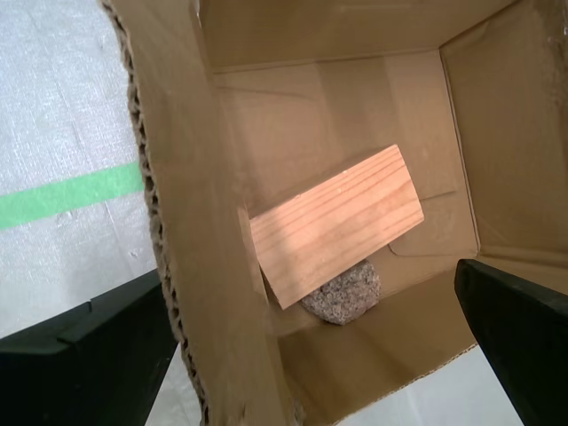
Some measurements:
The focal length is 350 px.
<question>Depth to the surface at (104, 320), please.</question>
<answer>Looks like 0.064 m.</answer>
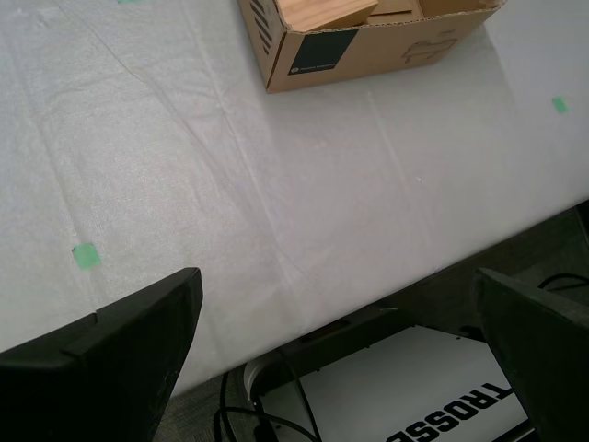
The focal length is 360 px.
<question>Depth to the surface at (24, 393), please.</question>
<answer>Looks like 0.047 m.</answer>
